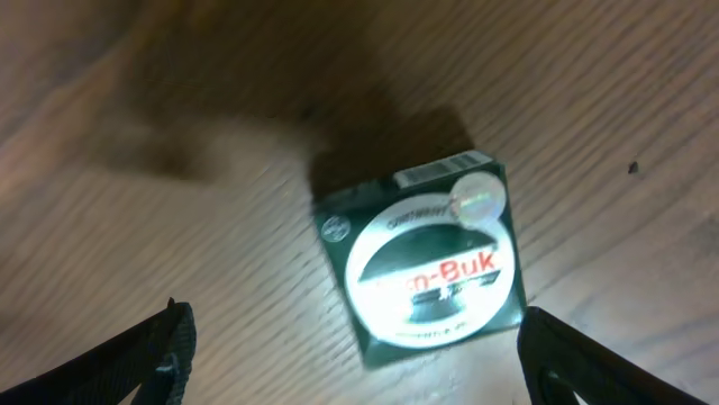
Let me know the depth of point <565, 371>. Roughly is fine. Spell it out.
seven centimetres

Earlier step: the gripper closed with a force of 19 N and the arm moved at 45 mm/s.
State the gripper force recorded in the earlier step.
The gripper force recorded in the earlier step was 19 N.

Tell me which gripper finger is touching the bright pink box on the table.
The box on the table is dark green rather than pink, and neither finger appears to be gripping it.

distance camera point <275, 155>
Roughly is fine. Spell it out.
thirteen centimetres

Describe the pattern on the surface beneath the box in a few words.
Streaky brown wood grain

Is it more than 20 centimetres from the camera to the dark green square box @ <421, 261>?
no

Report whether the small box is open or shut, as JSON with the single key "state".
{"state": "shut"}

